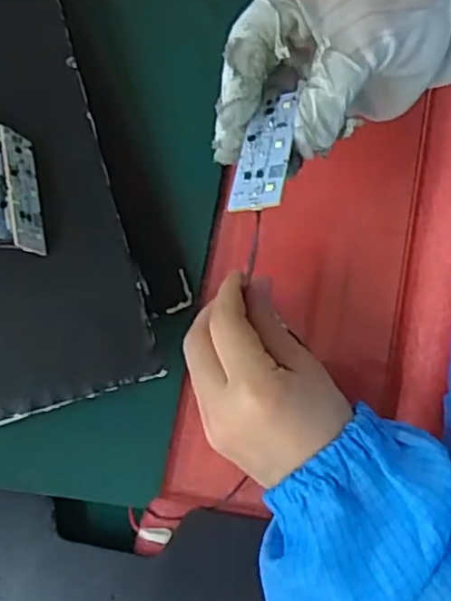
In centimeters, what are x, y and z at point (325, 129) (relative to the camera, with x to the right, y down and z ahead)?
(4.4, -7.6, 30.1)

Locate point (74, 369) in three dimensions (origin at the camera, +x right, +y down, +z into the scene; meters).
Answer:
(-0.077, 0.035, 0.346)

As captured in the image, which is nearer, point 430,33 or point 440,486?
point 440,486

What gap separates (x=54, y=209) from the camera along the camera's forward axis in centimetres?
36.6

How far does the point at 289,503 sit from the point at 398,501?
47mm

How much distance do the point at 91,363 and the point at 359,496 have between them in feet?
0.49

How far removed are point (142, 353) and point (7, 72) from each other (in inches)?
8.68

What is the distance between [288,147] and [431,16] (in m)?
0.09

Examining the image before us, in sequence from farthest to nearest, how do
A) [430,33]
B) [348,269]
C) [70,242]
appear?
[348,269] → [70,242] → [430,33]

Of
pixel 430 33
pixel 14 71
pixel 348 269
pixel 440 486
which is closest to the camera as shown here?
pixel 440 486

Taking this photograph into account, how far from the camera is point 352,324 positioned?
0.39 metres

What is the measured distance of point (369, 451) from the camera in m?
0.29

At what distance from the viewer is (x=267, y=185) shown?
11.30 inches

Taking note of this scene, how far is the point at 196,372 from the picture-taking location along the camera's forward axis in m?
0.30

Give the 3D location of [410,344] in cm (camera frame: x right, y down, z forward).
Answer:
(10.4, 2.5, 37.8)

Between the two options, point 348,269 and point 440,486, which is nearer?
point 440,486

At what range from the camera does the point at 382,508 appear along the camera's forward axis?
282 millimetres

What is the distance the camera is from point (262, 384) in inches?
11.08

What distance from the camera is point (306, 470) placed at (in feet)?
0.95

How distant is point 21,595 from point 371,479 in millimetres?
205

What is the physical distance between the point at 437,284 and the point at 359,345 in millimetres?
56

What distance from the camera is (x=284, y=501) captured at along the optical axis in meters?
0.30

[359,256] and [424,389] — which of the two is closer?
[424,389]
